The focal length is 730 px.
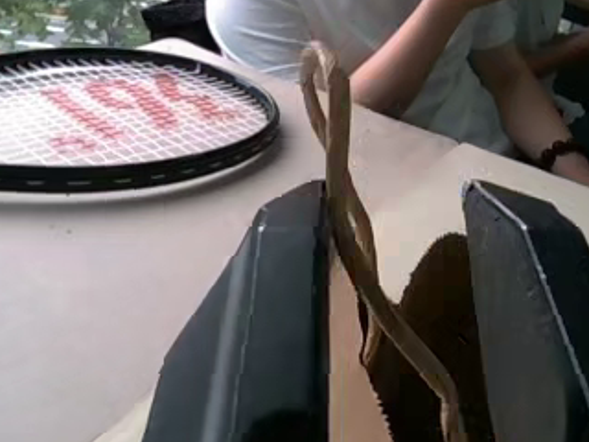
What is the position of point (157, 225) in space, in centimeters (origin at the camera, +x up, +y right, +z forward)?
(-0.3, -8.5, 46.0)

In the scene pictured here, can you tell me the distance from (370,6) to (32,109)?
50.4 cm

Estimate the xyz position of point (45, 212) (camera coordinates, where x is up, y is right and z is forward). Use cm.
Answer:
(0.5, -15.0, 44.7)

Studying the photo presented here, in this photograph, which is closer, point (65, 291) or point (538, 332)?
point (538, 332)

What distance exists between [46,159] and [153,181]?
68 millimetres

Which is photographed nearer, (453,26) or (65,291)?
(65,291)

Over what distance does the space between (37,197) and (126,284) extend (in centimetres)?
10.0

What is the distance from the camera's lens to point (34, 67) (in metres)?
0.583

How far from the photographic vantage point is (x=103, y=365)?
0.347 m

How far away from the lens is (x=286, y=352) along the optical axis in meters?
0.065

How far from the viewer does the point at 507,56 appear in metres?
0.999

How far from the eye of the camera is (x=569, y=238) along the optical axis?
77 mm

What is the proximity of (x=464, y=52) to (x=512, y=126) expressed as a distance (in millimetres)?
123

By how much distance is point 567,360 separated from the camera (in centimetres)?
6.4

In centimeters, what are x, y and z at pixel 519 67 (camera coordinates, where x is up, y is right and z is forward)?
(21.9, 32.2, 100.0)

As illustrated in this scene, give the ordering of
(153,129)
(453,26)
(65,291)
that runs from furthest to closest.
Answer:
(453,26) > (153,129) > (65,291)

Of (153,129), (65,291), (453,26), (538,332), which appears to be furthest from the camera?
(453,26)

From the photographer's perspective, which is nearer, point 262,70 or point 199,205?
point 199,205

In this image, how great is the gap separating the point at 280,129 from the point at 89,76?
0.165 meters

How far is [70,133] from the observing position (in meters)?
0.508

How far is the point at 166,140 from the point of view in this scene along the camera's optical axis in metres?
0.538

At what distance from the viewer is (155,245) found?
0.439m

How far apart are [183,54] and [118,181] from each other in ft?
1.084
